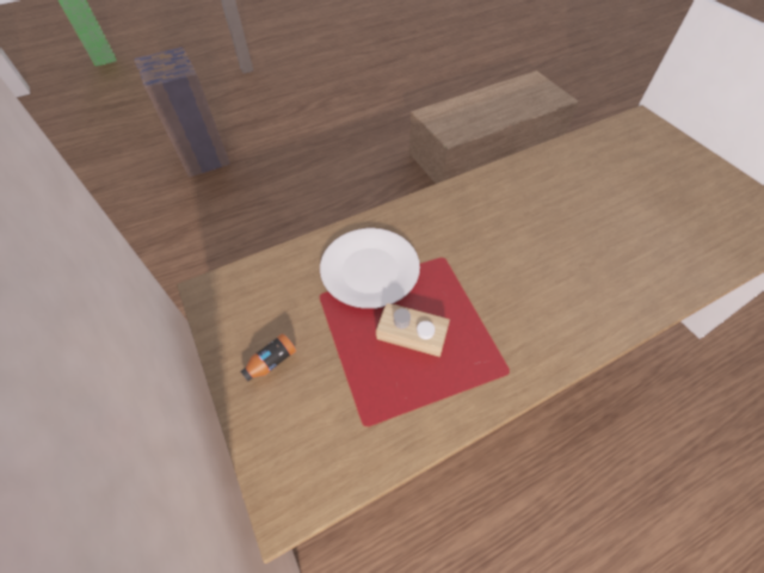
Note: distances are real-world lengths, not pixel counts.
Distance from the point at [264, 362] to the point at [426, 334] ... 0.366 m
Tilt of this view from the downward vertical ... 34 deg
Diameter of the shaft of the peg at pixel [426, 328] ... 0.039 m
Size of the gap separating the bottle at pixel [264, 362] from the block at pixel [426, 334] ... 0.191 m
